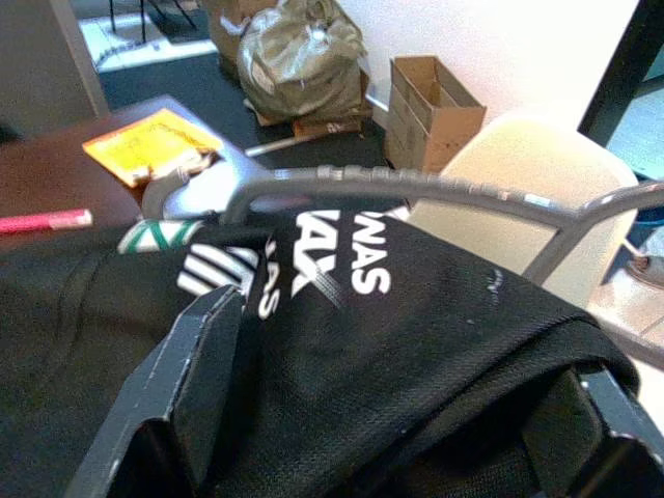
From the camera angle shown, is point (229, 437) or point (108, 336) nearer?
point (229, 437)

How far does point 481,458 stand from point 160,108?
633 millimetres

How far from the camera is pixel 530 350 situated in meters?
0.08

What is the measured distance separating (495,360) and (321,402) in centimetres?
3.5

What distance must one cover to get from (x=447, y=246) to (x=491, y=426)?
0.05 meters

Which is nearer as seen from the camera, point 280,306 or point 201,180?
point 280,306

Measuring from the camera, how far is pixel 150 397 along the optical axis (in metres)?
0.07

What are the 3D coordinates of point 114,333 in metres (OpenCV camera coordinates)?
(-0.062, 0.024, 0.120)

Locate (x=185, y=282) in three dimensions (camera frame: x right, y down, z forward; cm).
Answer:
(-4.5, 1.0, 12.8)

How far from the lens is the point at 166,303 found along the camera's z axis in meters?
0.12

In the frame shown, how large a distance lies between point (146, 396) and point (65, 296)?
0.08 m

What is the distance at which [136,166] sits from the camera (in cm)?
48.8

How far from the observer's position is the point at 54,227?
0.42m

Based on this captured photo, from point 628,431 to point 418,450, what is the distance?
0.03m

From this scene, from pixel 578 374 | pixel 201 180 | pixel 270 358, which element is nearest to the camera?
pixel 578 374

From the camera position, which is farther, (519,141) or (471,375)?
(519,141)

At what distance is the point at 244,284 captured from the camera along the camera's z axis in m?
0.13

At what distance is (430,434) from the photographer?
76 mm

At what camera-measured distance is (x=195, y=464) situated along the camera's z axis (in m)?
0.07

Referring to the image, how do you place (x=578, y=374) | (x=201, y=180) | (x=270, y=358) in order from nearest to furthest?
(x=578, y=374) → (x=270, y=358) → (x=201, y=180)

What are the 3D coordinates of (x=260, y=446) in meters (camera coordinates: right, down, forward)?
(-0.014, 0.038, 0.081)

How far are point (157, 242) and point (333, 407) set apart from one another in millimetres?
85

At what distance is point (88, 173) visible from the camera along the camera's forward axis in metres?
0.49
